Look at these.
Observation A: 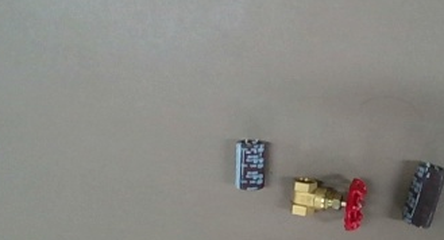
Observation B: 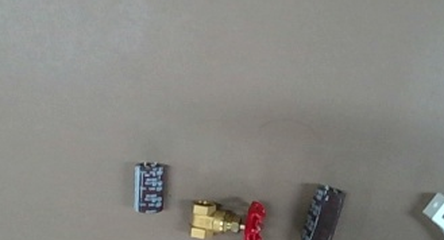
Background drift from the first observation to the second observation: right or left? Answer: left
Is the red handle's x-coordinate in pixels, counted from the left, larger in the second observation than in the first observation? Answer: no
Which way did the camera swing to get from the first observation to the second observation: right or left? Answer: right
